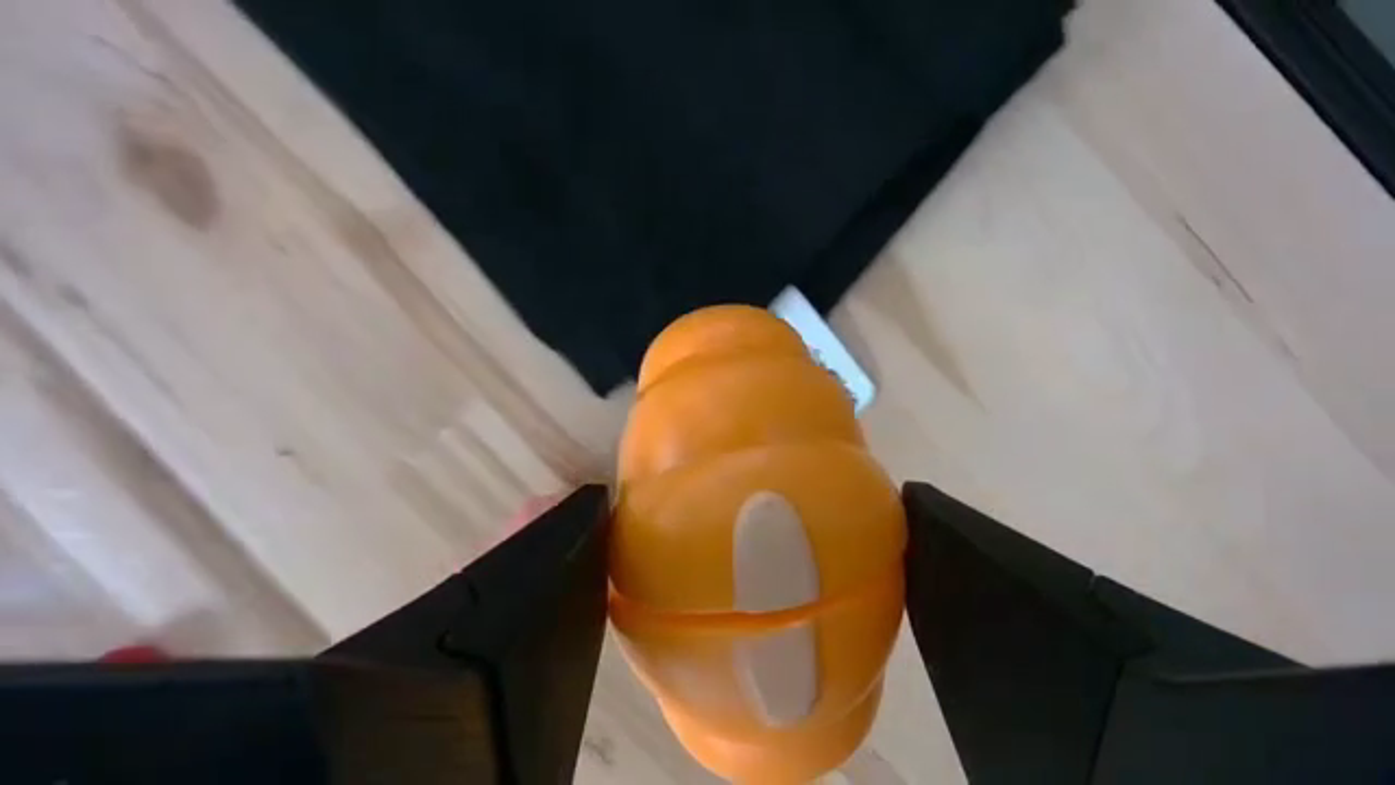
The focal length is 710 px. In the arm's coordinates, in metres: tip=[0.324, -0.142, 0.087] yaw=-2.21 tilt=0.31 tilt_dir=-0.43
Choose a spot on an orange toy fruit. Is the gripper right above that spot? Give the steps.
Orange toy fruit: at (757, 535)
Spot straight below the gripper: (767, 522)
Offset right in the image ≈ -0.002 m
Offset up in the image ≈ 0.003 m
Image right, in the arm's axes = (cos(yaw), sin(yaw)) = (cos(-2.21), sin(-2.21)) = (-0.597, -0.803)
Image up, in the arm's axes = (-sin(yaw), cos(yaw)) = (0.803, -0.597)
Move = offset right × image right + offset up × image up = -0.002 × (-0.597, -0.803) + 0.003 × (0.803, -0.597) = (0.004, 0.000) m
Target = tip + move = (0.324, -0.142) + (0.004, 0.000) = (0.328, -0.142) m
Length of the move = √(0.004² + 0.000²) = 0.004 m
Lined up (within 0.02 m)? 0.004 < 0.02, so yes
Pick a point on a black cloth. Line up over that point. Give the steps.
Black cloth: at (670, 153)
Spot straight below the gripper: (767, 522)
Offset right in the image ≈ -0.025 m
Offset up in the image ≈ 0.085 m
Image right, in the arm's axes = (cos(yaw), sin(yaw)) = (cos(-2.21), sin(-2.21)) = (-0.597, -0.803)
Image up, in the arm's axes = (-sin(yaw), cos(yaw)) = (0.803, -0.597)
Move = offset right × image right + offset up × image up = -0.025 × (-0.597, -0.803) + 0.085 × (0.803, -0.597) = (0.083, -0.031) m
Target = tip + move = (0.324, -0.142) + (0.083, -0.031) = (0.407, -0.173) m
Length of the move = √(0.083² + (-0.031)²) = 0.089 m
Lined up before the move (within 0.02 m)? 0.089 ≥ 0.02, so no
